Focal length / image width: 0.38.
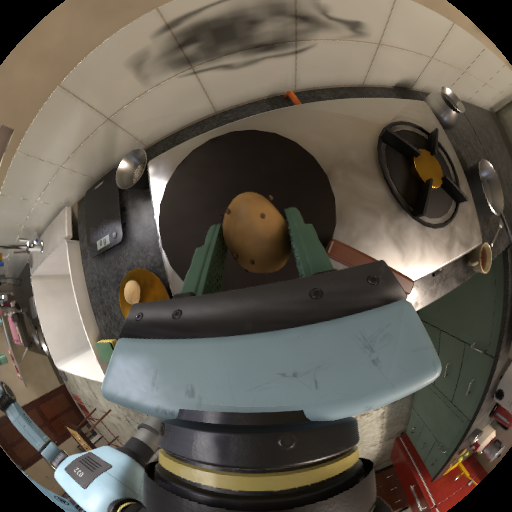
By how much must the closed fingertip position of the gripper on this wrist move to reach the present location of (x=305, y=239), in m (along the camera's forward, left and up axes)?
(-0.047, -0.028, -0.014)

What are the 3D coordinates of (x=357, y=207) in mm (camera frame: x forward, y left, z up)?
(240, -143, 68)

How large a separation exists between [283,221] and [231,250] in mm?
42

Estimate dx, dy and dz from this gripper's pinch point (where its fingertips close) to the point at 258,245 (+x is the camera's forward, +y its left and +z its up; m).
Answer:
(-0.032, -0.002, -0.017)

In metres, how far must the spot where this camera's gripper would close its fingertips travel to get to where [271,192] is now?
0.085

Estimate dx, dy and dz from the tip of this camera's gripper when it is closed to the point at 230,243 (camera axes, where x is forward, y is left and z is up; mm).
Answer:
(-17, 17, -15)

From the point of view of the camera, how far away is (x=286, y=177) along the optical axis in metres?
0.214

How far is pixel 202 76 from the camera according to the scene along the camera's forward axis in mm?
244

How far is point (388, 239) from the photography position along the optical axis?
233mm

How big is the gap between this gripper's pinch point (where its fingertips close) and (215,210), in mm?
95

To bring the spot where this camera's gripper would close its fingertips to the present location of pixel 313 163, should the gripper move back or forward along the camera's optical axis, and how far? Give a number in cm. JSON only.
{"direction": "forward", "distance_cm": 5.8}

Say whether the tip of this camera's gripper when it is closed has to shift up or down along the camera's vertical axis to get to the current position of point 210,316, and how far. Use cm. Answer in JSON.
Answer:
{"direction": "down", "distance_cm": 4.4}

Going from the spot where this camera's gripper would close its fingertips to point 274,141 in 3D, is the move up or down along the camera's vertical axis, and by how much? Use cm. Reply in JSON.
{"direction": "up", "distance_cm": 12.3}

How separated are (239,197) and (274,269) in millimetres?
56

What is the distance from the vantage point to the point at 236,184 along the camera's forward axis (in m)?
0.222

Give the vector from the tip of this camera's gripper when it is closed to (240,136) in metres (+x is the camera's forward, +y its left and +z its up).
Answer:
(0.070, 0.020, 0.135)

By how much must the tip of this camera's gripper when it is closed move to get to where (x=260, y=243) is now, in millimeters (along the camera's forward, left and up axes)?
(-33, -4, -16)

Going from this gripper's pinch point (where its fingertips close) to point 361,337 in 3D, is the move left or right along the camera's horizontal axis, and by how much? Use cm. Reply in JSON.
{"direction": "right", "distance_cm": 2.9}

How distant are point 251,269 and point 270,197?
5.2 centimetres

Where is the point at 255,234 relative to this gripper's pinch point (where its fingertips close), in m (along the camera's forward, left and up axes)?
(-0.033, 0.000, -0.010)
